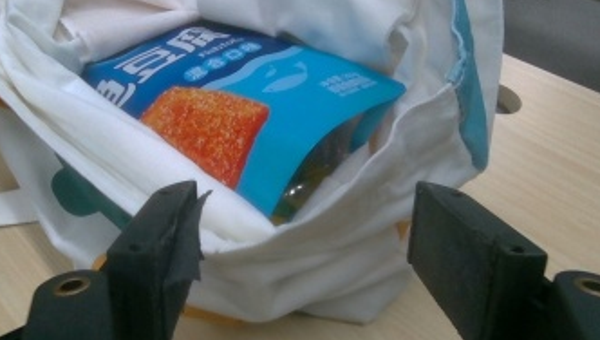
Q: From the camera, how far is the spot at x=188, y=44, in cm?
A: It's roughly 27.3 cm from the lens.
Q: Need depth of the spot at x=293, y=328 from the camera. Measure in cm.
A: Somewhere near 22.4 cm.
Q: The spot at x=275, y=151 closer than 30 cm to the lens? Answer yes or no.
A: yes
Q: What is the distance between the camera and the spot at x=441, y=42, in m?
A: 0.230 m.
